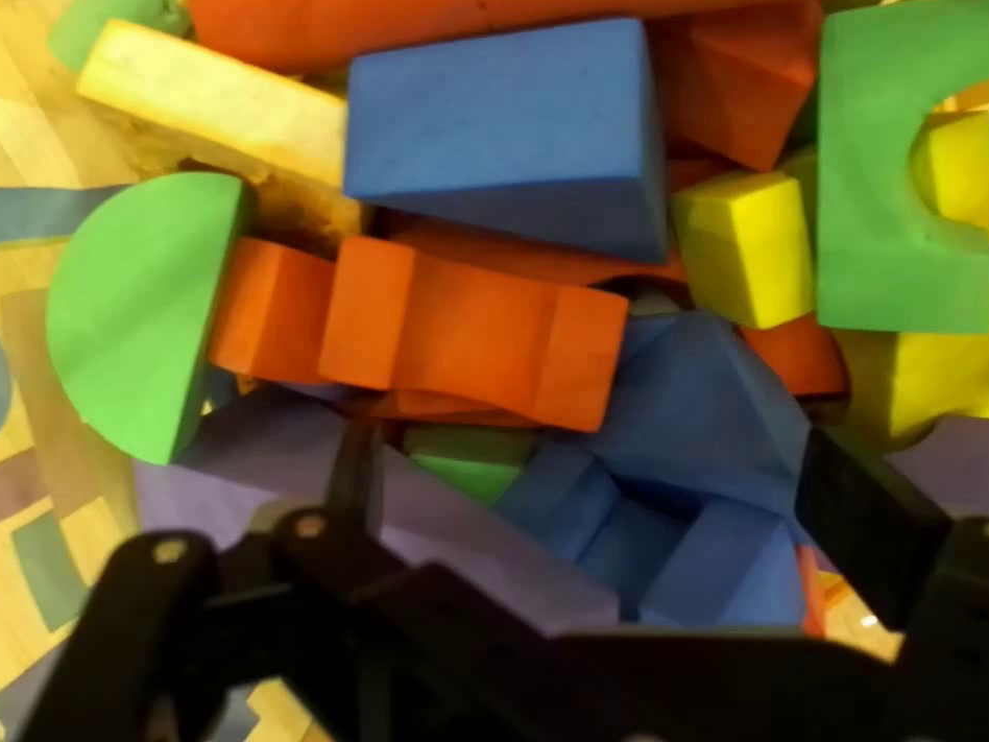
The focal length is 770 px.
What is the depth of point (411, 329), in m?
0.199
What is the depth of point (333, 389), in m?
0.249
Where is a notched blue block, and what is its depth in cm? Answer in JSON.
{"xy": [716, 558], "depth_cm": 18.3}
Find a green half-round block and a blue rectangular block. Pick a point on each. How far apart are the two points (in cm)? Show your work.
Green half-round block: at (136, 314), depth ≈ 20.1 cm
Blue rectangular block: at (506, 122), depth ≈ 17.5 cm
Offset across the image ≈ 10.5 cm
Depth offset = 20.1 - 17.5 = 2.6 cm
Total distance = sqrt(offset across the image^2 + depth offset^2) = sqrt(10.5^2 + 2.6^2) = 10.8 cm
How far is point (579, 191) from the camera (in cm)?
17.5
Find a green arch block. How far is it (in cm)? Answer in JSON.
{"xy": [871, 199], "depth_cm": 18.2}
